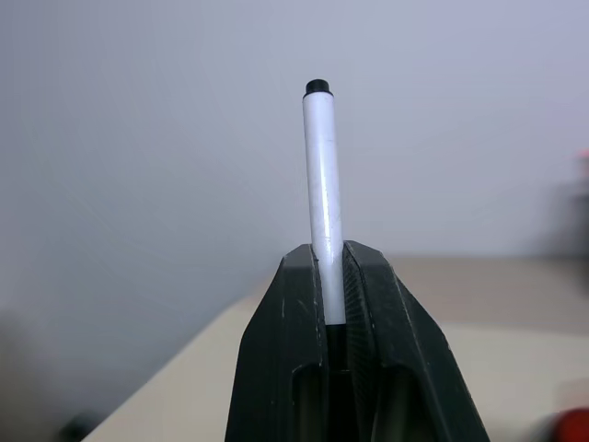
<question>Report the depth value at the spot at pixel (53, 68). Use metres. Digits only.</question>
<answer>0.787</answer>
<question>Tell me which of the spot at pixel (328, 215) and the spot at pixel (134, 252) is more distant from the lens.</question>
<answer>spot at pixel (134, 252)</answer>
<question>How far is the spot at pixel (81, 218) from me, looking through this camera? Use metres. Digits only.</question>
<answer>0.847</answer>
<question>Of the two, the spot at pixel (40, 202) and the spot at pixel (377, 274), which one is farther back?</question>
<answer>spot at pixel (40, 202)</answer>
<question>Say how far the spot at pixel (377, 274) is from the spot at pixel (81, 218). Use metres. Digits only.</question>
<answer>0.932</answer>
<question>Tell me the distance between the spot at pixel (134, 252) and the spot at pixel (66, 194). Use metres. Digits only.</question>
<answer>0.215</answer>
